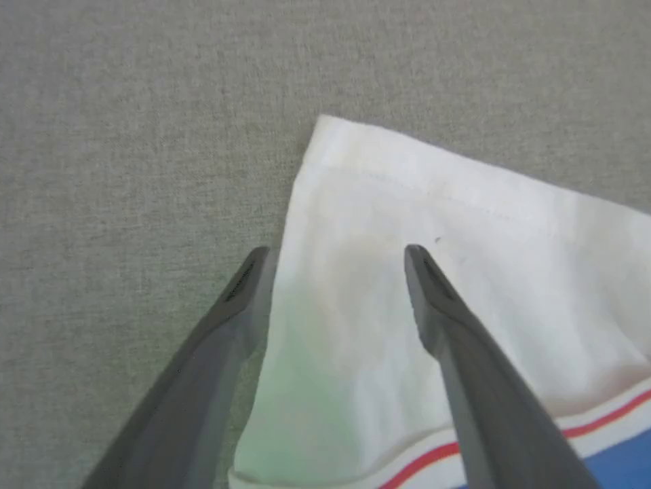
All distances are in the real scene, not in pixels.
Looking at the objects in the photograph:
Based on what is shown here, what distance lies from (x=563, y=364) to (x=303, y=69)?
143 mm

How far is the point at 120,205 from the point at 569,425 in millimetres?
175

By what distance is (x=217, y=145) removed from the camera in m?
0.118

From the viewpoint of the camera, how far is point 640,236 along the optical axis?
0.382 ft

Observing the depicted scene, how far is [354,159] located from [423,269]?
48mm

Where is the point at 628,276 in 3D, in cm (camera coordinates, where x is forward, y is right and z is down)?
(11.6, 10.9, 1.1)

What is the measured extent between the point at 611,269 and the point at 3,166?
0.735 feet

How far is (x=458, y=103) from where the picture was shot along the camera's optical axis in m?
0.121

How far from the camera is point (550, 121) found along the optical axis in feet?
0.400

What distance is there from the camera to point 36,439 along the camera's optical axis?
0.113 metres

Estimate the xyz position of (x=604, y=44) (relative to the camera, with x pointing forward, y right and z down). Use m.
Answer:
(0.126, 0.113, -0.081)

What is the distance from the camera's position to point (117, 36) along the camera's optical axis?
0.121 meters

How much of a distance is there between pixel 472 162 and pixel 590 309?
6.7 centimetres

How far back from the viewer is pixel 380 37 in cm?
12.4

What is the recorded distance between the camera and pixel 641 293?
0.377ft

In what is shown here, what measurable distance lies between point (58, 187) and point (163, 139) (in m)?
0.041

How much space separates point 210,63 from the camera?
12.1 centimetres

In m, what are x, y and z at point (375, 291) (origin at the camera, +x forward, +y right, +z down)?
(0.117, 0.017, 0.016)
